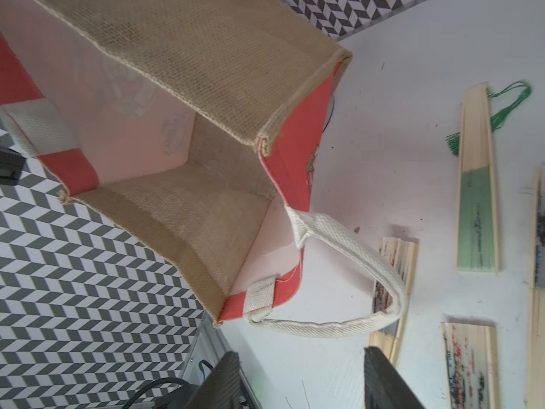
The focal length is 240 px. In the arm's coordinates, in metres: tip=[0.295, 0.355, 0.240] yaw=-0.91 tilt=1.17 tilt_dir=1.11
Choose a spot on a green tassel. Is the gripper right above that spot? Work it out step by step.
Green tassel: pixel (500, 117)
Spot straight below the gripper: (444, 364)
Gap right in the picture: about 0.116 m
Gap up in the picture: about 0.210 m
Picture right, in the arm's axes = (cos(yaw), sin(yaw)) = (cos(-0.91), sin(-0.91)) = (0.614, -0.790)
Picture up, in the arm's axes = (-sin(yaw), cos(yaw)) = (0.790, 0.614)
Move = gap right * picture right + gap up * picture up = 0.116 * (0.614, -0.790) + 0.210 * (0.790, 0.614) = (0.237, 0.037) m
New position = tip + move = (0.295, 0.355) + (0.237, 0.037) = (0.532, 0.392) m
Length of the move = sqrt(0.237^2 + 0.037^2) = 0.240 m
Lined up (within 0.02 m)? 0.240 >= 0.02, so no
